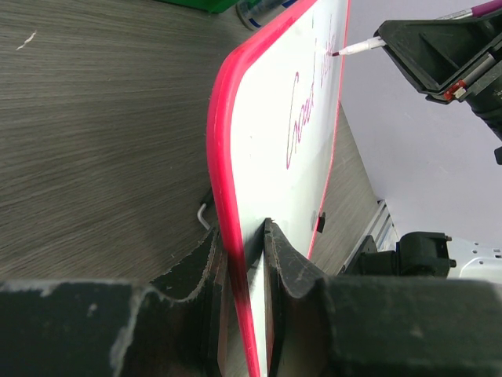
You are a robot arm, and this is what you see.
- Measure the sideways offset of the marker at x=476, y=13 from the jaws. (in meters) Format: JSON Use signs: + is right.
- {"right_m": 0.212}
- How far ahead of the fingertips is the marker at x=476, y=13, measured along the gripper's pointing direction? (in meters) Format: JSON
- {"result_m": 0.221}
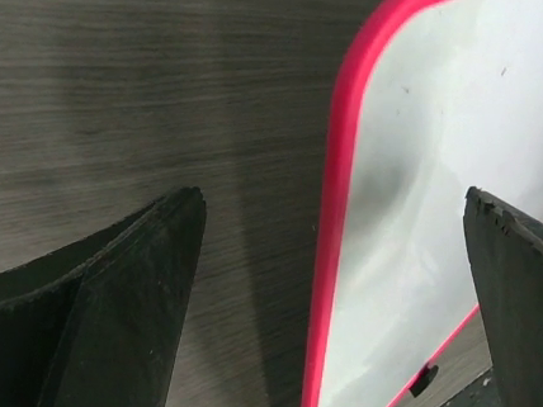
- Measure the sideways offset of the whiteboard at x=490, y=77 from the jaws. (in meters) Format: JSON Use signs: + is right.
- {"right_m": 0.056}
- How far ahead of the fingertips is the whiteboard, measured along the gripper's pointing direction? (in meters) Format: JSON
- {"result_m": 0.047}
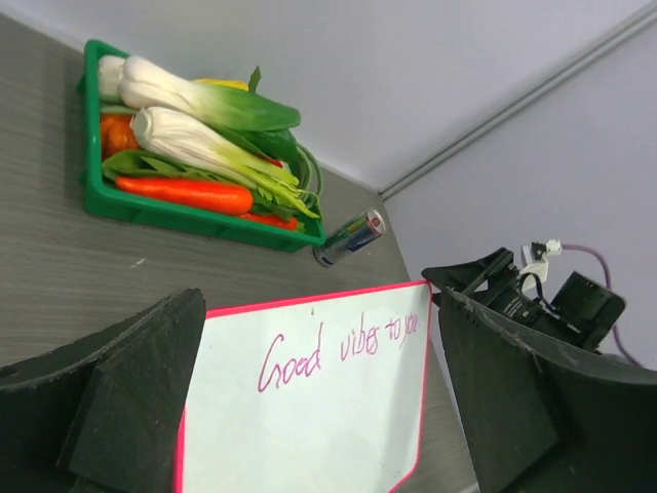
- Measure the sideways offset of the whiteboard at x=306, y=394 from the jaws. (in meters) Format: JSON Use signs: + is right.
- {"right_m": -0.019}
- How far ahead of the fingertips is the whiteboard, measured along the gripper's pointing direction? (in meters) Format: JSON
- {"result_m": 0.062}
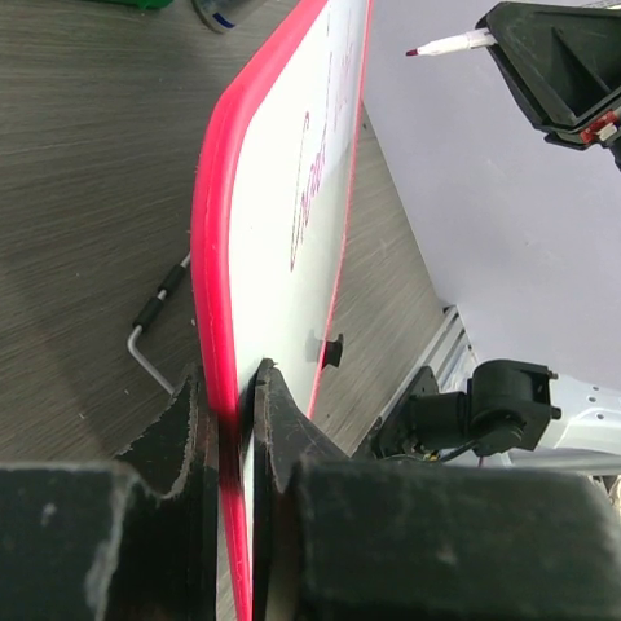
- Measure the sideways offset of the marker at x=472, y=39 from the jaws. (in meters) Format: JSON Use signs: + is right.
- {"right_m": 0.140}
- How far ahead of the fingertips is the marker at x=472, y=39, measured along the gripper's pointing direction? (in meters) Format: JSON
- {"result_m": 0.230}
